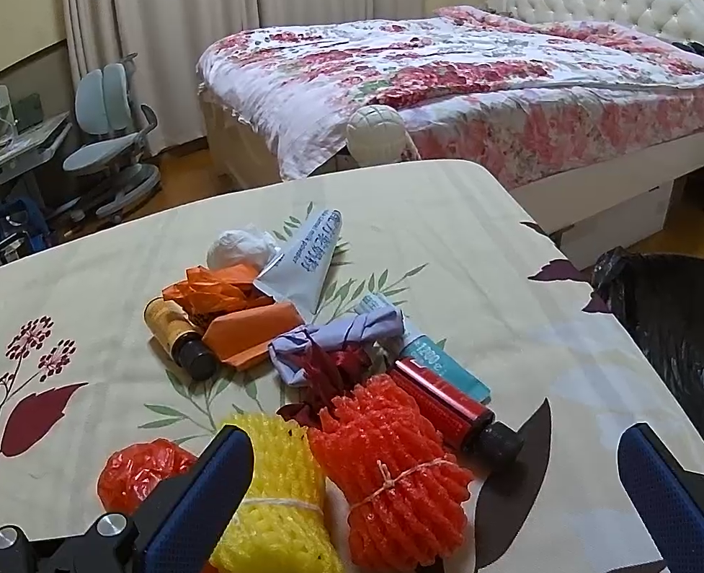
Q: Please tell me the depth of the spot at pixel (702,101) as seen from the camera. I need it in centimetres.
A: About 107.3 centimetres from the camera.
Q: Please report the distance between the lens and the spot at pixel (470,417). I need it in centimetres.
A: 18.1 centimetres, roughly.
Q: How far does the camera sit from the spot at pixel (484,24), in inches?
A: About 81.7 inches.
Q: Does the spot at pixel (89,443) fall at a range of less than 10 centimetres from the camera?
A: Nope.
